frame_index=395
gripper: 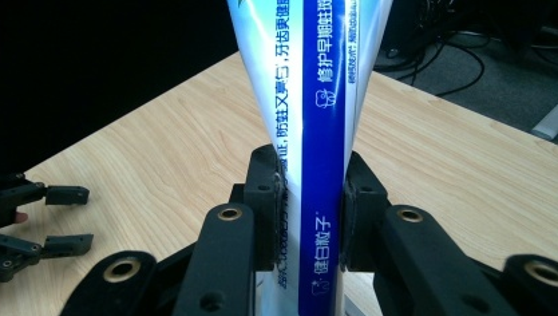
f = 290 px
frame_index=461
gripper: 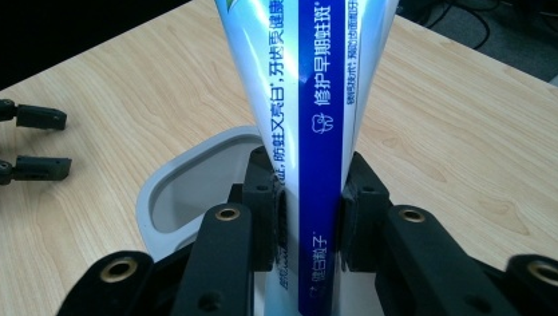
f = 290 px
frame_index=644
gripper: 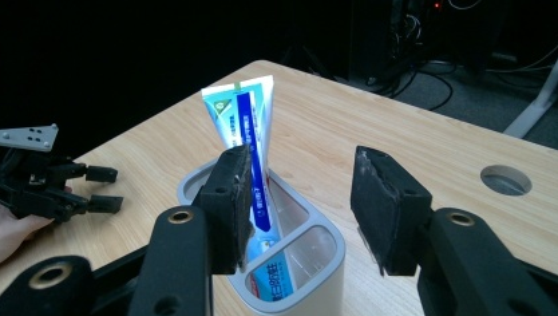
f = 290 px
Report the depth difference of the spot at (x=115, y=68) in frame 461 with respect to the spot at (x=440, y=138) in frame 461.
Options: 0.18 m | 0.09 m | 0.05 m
0.09 m
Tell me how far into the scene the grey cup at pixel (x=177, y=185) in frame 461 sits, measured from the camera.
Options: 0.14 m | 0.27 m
0.14 m
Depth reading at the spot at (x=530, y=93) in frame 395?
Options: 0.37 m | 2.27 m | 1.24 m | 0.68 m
1.24 m
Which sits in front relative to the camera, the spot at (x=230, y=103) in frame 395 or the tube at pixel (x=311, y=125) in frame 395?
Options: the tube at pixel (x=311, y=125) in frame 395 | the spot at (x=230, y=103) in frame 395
the tube at pixel (x=311, y=125) in frame 395
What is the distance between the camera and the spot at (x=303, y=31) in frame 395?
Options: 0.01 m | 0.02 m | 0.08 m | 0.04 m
0.08 m
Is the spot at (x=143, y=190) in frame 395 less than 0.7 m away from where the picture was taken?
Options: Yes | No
Yes
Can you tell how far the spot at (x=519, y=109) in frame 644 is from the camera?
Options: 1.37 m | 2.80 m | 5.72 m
1.37 m
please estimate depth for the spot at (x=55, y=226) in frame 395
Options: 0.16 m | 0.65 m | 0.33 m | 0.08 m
0.33 m
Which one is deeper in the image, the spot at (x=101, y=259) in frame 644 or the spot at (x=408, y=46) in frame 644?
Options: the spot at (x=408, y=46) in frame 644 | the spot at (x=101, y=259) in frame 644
the spot at (x=408, y=46) in frame 644
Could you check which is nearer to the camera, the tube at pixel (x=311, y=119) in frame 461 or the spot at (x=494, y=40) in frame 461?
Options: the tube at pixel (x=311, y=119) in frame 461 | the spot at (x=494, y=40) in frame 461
the tube at pixel (x=311, y=119) in frame 461
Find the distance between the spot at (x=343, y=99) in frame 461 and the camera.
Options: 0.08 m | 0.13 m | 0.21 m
0.08 m
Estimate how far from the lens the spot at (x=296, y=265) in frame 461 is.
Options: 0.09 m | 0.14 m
0.09 m
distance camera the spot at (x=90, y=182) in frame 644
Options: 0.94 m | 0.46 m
0.46 m
